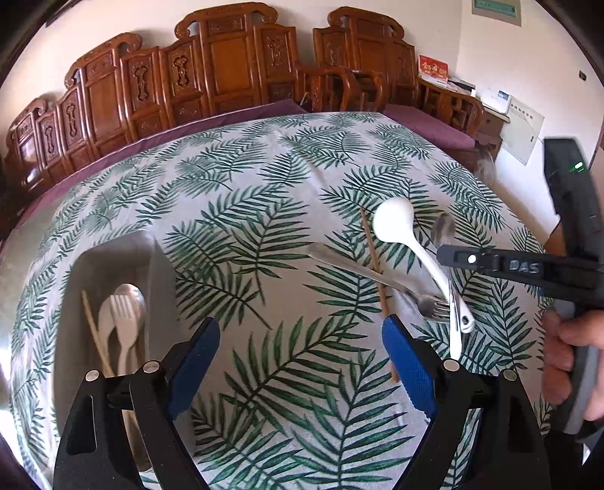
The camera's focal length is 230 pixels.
camera depth of the tray at (113, 260) - 19.0 centimetres.
the tray at (113, 260) to point (315, 294) dist - 21.7 centimetres.
closer to viewer point (270, 347) vs point (266, 104) - Point (270, 347).
point (473, 350) distance to camera - 16.1 centimetres.
nearer of point (315, 294) and point (463, 174) - Point (315, 294).
